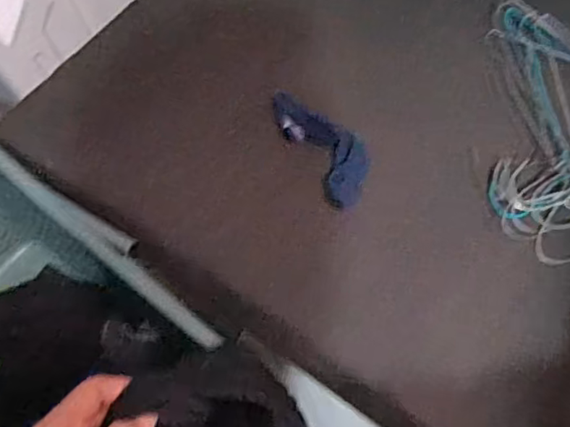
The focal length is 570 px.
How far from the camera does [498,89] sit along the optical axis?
0.651 metres

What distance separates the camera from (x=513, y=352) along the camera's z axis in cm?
57.6

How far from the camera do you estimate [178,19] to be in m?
0.691

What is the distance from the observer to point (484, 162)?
61.8 cm

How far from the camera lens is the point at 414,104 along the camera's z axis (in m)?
0.666

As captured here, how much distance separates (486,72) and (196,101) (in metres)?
0.353

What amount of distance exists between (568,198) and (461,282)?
0.149 metres

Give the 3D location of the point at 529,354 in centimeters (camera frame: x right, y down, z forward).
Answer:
(24.7, 14.0, 57.6)

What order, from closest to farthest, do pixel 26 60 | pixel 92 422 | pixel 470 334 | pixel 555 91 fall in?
pixel 92 422, pixel 470 334, pixel 555 91, pixel 26 60

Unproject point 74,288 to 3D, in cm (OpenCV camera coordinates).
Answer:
(-31.1, 10.7, 88.7)

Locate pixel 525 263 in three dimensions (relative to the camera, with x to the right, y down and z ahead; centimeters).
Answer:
(25.3, 5.1, 58.9)

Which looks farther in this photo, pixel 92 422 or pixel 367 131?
pixel 367 131

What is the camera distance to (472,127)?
0.640 metres

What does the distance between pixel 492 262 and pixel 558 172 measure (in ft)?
0.427

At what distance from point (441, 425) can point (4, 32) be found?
26.71 inches

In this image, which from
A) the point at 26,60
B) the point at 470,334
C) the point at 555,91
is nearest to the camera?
the point at 470,334

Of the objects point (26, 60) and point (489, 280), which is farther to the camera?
point (26, 60)

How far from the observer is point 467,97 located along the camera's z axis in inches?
26.04

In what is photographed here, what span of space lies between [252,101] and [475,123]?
263 mm

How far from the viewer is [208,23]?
696 mm

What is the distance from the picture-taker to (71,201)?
0.614 metres

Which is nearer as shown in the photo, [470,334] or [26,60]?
[470,334]

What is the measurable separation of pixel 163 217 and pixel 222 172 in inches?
3.14
